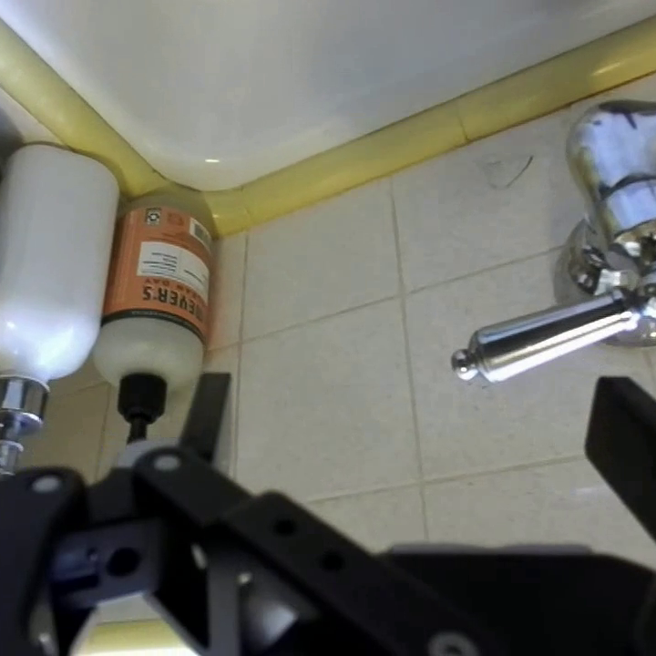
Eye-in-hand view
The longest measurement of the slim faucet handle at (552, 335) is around 6.3 centimetres.
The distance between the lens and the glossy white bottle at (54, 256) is 36.6 centimetres.
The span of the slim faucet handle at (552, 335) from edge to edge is 1.7 centimetres.
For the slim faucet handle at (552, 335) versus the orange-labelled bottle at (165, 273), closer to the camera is the slim faucet handle.
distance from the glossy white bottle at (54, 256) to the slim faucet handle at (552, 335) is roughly 26.2 centimetres
